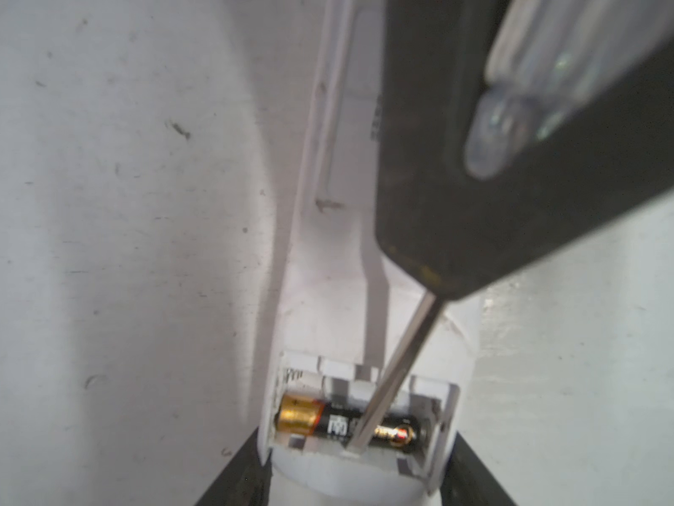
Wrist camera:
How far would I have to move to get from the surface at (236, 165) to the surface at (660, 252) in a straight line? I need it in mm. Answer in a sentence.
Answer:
The estimated distance from the surface at (660, 252) to the surface at (236, 165) is 130 millimetres.
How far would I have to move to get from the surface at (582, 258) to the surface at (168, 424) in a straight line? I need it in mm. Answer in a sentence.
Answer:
The estimated distance from the surface at (168, 424) to the surface at (582, 258) is 142 millimetres.
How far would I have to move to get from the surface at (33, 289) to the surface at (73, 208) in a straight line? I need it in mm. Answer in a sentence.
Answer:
The estimated distance from the surface at (73, 208) to the surface at (33, 289) is 28 millimetres.
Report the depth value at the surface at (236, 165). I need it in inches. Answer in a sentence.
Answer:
In this image, the depth of the surface at (236, 165) is roughly 3 inches.
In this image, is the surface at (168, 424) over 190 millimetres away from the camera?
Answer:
No
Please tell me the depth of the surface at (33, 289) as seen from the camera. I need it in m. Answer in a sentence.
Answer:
The distance from the camera to the surface at (33, 289) is 0.09 metres.
